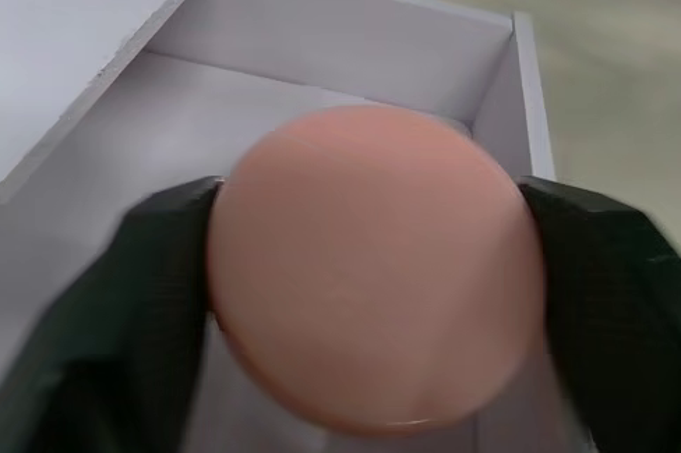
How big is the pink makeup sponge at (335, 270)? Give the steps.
Physical span ≈ 4.9 cm
Endpoints: (208, 270), (543, 270)
Span in pixels = 543 − 208 = 335 px
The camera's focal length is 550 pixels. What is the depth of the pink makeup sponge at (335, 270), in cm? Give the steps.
Distance = focal length × physical span / span in pixels = 550 × 4.9 / 335 = 8.0 cm
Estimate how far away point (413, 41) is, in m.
0.171
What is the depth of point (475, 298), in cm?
7.6
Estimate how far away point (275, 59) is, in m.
0.183
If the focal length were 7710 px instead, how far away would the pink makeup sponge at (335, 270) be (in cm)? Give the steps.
Distance = focal length × physical span / span in pixels = 7710 × 4.9 / 335 = 112.8 cm
